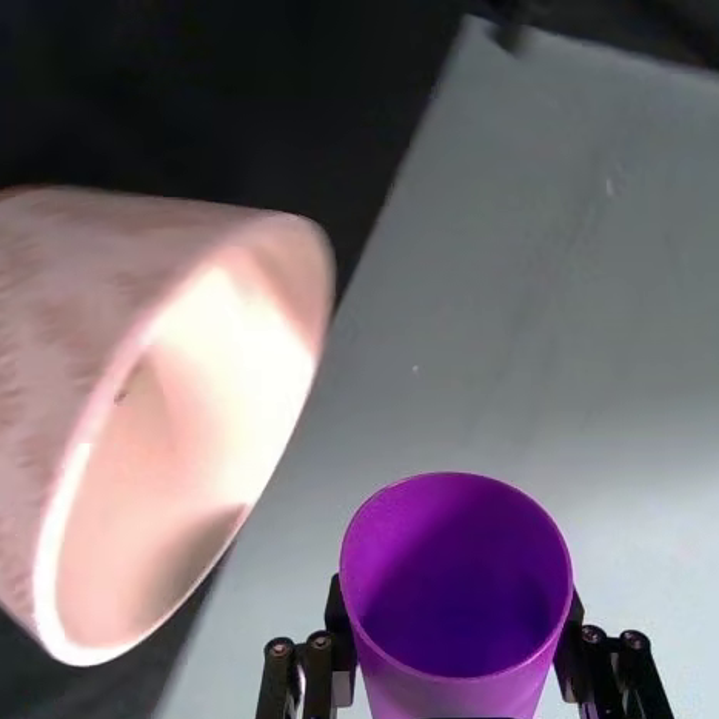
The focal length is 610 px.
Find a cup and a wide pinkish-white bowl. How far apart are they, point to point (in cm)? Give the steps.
Cup: at (456, 565), depth ≈ 16.6 cm
Wide pinkish-white bowl: at (120, 345), depth ≈ 12.0 cm
Gap in the image plane ≈ 9.1 cm
Depth gap = 16.6 - 12.0 = 4.6 cm
Total distance = √(gap in the image plane² + depth gap²) = √(9.1² + 4.6²) = 10.2 cm
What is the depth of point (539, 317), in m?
0.79
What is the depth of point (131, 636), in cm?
17.6
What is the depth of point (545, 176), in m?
0.81
